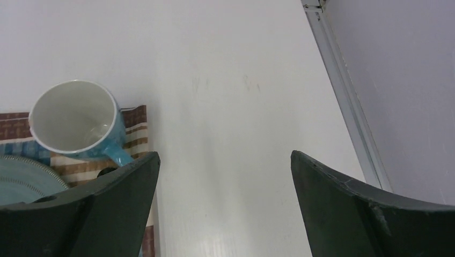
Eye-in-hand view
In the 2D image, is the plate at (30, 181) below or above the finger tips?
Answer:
below
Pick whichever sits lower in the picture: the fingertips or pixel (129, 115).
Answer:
the fingertips
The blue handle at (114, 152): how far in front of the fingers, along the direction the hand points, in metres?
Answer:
0.056
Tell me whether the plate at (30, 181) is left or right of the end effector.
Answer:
left
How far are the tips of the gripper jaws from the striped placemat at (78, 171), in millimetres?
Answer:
259
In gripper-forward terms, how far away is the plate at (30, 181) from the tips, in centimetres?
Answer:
4.7
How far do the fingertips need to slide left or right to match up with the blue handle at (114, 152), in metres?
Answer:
left 0.118
